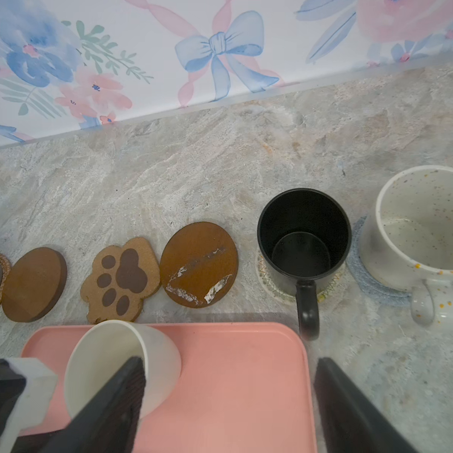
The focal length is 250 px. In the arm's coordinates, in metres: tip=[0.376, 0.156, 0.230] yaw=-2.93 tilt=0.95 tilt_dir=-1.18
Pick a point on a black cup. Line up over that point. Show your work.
Black cup: pixel (303, 244)
Where the gripper would land: (280, 367)
Gap right in the image ≈ 0.039 m
Gap up in the image ≈ 0.129 m
Image right, in the arm's axes = (cos(yaw), sin(yaw)) = (cos(-2.93), sin(-2.93)) = (-0.978, -0.210)
Image up, in the arm's axes = (-sin(yaw), cos(yaw)) = (0.210, -0.978)
Move = gap right * image right + gap up * image up = 0.039 * (-0.978, -0.210) + 0.129 * (0.210, -0.978) = (-0.011, -0.134) m
Target = tip + move = (0.376, 0.156) + (-0.011, -0.134) = (0.365, 0.022) m
Distance to move = sqrt((-0.011)^2 + (-0.134)^2) = 0.134 m
Lined up to begin with (within 0.02 m)? 0.134 >= 0.02, so no
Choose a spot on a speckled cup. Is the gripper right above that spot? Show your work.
Speckled cup: pixel (435, 230)
Where the gripper would land: (280, 367)
Gap right in the image ≈ 0.178 m
Gap up in the image ≈ 0.124 m
Image right, in the arm's axes = (cos(yaw), sin(yaw)) = (cos(-2.93), sin(-2.93)) = (-0.978, -0.210)
Image up, in the arm's axes = (-sin(yaw), cos(yaw)) = (0.210, -0.978)
Move = gap right * image right + gap up * image up = 0.178 * (-0.978, -0.210) + 0.124 * (0.210, -0.978) = (-0.148, -0.159) m
Target = tip + move = (0.376, 0.156) + (-0.148, -0.159) = (0.228, -0.003) m
Distance to move = sqrt((-0.148)^2 + (-0.159)^2) = 0.217 m
Lined up (within 0.02 m)? 0.217 >= 0.02, so no
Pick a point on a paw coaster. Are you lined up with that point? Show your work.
Paw coaster: pixel (121, 280)
Where the gripper would land: (280, 367)
Gap right in the image ≈ -0.223 m
Gap up in the image ≈ 0.104 m
Image right, in the arm's axes = (cos(yaw), sin(yaw)) = (cos(-2.93), sin(-2.93)) = (-0.978, -0.210)
Image up, in the arm's axes = (-sin(yaw), cos(yaw)) = (0.210, -0.978)
Move = gap right * image right + gap up * image up = -0.223 * (-0.978, -0.210) + 0.104 * (0.210, -0.978) = (0.240, -0.055) m
Target = tip + move = (0.376, 0.156) + (0.240, -0.055) = (0.616, 0.101) m
Distance to move = sqrt(0.240^2 + (-0.055)^2) = 0.246 m
Lined up (within 0.02 m)? 0.246 >= 0.02, so no
